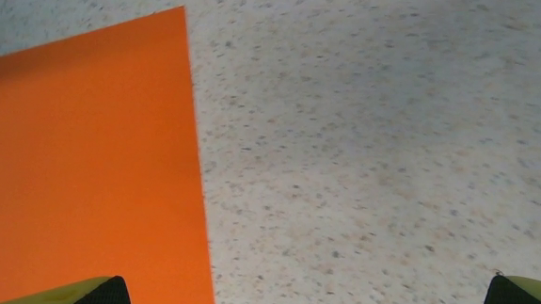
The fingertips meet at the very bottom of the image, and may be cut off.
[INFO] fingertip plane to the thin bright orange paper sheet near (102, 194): 14.0 cm
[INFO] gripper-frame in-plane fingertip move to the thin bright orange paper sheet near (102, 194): 13.4 cm to the left; 5.7 cm down
